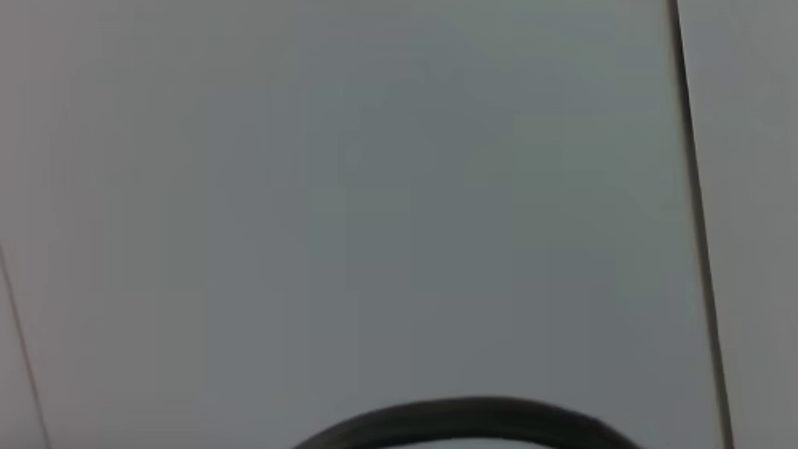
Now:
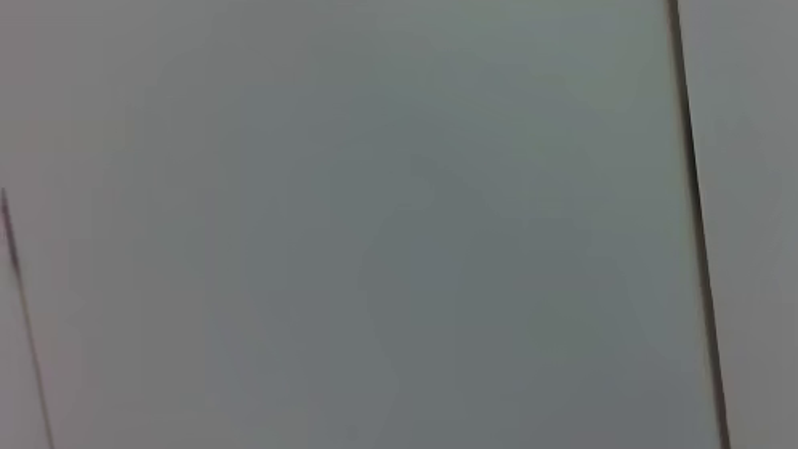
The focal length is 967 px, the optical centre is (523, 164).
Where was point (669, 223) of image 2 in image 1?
[659, 142]
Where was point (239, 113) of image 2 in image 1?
[210, 40]
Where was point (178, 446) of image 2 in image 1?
[165, 384]
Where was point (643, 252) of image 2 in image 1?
[633, 173]
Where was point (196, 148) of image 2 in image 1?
[167, 79]
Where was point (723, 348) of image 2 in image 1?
[716, 268]
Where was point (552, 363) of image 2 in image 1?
[541, 289]
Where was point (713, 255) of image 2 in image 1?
[705, 174]
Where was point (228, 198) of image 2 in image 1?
[203, 130]
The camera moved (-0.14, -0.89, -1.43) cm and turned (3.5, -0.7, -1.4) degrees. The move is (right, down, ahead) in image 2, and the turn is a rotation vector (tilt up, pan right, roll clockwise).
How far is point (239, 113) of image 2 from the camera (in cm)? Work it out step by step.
In image 1: (210, 40)
Lens distortion: small
With the camera's turn undone = (210, 40) rotated by (-3.5, 0.7, 1.4) degrees = (227, 93)
Parallax in y = 93 - 113 = -20 px
Pixels from centre = 93 - 164 = -71 px
Depth = (focal length * move down - pixels from centre * move ahead) / parallax = (967 * (-0.89) - (-71) * (-1.43)) / (-20) = (-860.63 - 101.53) / (-20) = -962.16 / (-20) = 48.1 cm
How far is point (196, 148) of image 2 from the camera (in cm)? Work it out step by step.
In image 1: (167, 79)
Lens distortion: small
With the camera's turn undone = (167, 79) rotated by (-3.5, 0.7, 1.4) degrees = (183, 130)
Parallax in y = 130 - 148 = -18 px
Pixels from centre = 130 - 164 = -34 px
Depth = (focal length * move down - pixels from centre * move ahead) / parallax = (967 * (-0.89) - (-34) * (-1.43)) / (-18) = (-860.63 - 48.62) / (-18) = -909.25 / (-18) = 50.5 cm
